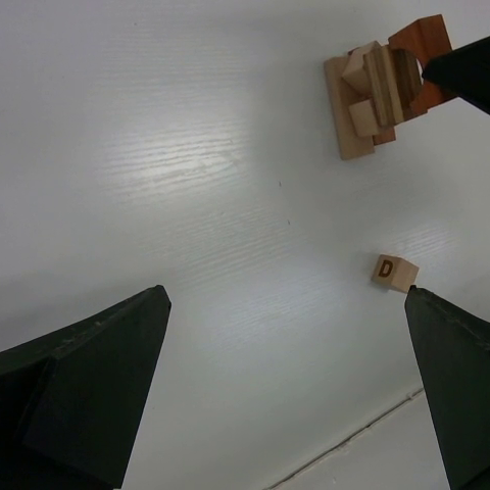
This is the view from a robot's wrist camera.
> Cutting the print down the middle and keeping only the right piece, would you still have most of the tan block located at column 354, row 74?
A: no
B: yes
B
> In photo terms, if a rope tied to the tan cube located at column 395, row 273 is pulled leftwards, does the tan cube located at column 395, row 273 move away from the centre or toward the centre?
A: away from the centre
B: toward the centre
B
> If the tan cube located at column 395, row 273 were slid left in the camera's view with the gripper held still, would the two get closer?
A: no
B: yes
B
